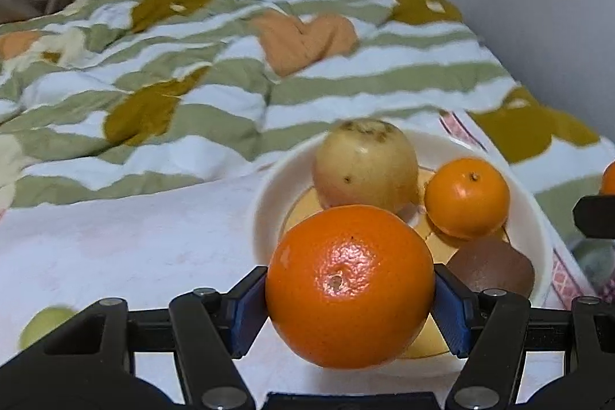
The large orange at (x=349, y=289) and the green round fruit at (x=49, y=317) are 18.5 centimetres apart.
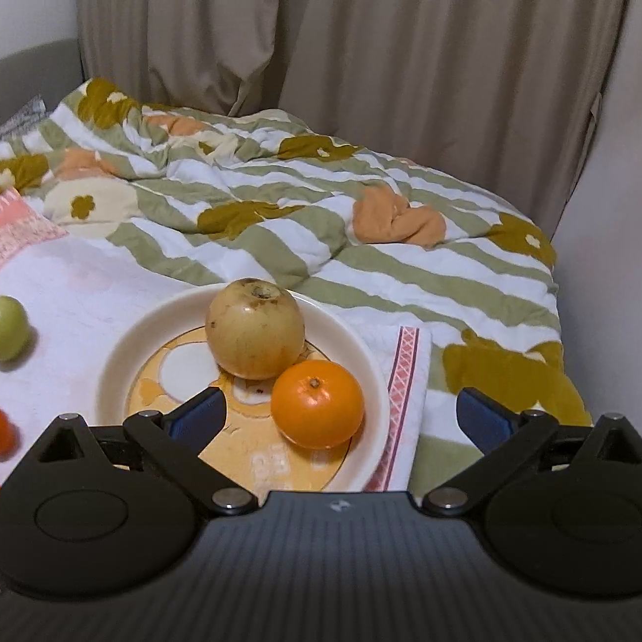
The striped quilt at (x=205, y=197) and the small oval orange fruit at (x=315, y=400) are 68.3 centimetres apart.
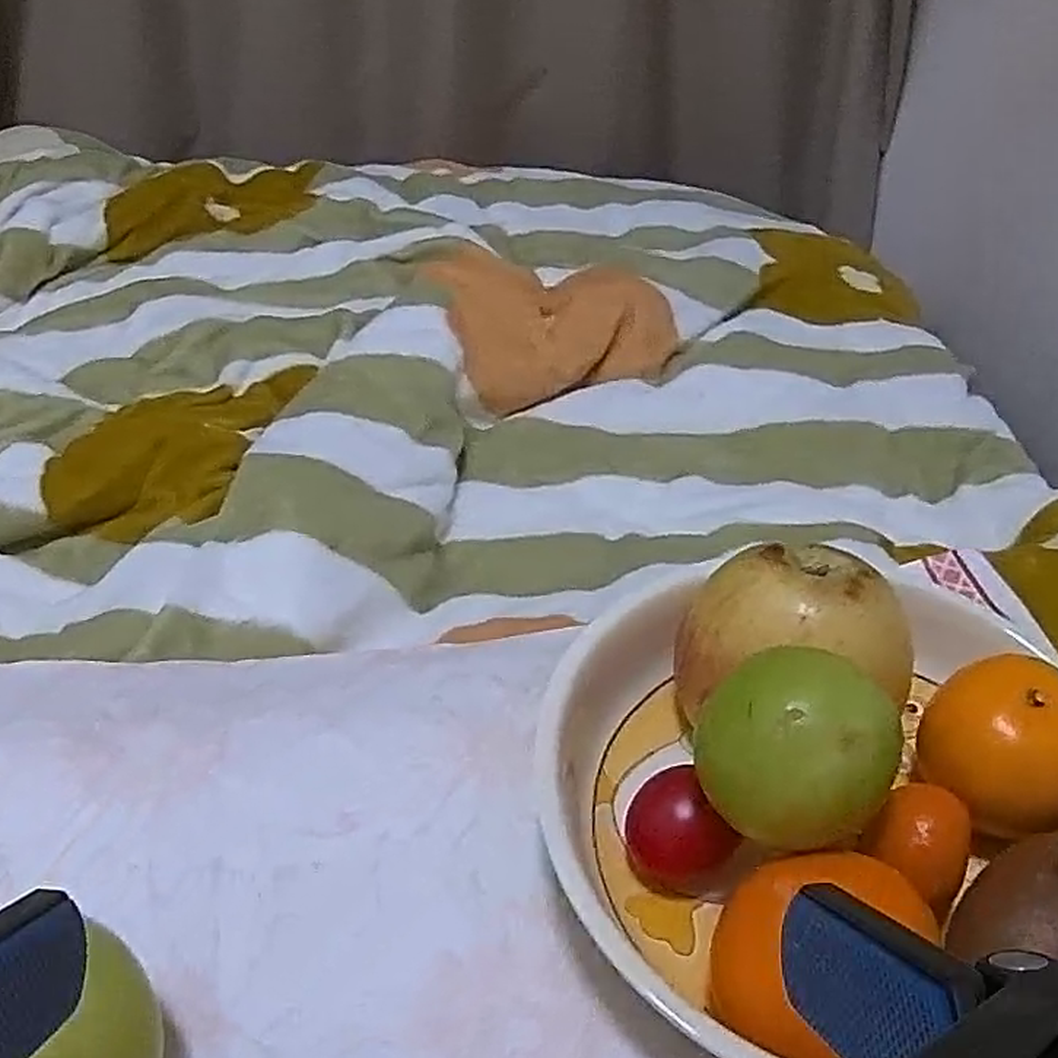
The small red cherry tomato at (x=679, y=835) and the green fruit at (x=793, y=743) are 4.9 centimetres apart.
